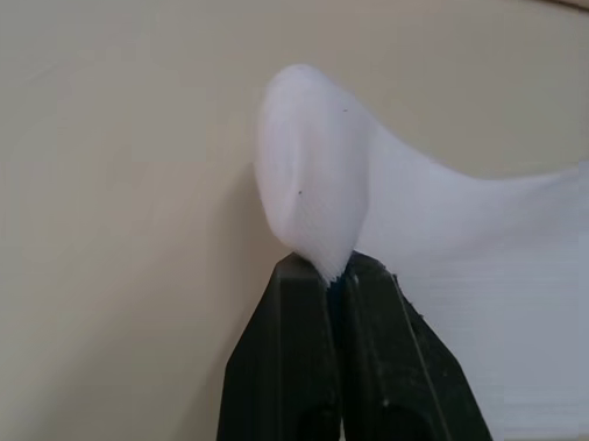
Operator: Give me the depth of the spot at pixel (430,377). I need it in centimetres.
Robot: ~6.2 centimetres.
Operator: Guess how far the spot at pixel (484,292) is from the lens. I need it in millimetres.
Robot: ~103 millimetres.
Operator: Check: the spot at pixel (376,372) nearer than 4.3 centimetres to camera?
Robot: Nope.
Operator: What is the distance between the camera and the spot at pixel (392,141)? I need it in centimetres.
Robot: ~12.6 centimetres.
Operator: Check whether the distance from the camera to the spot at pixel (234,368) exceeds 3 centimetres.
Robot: Yep.
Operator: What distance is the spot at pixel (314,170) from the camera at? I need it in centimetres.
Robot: ~9.2 centimetres.
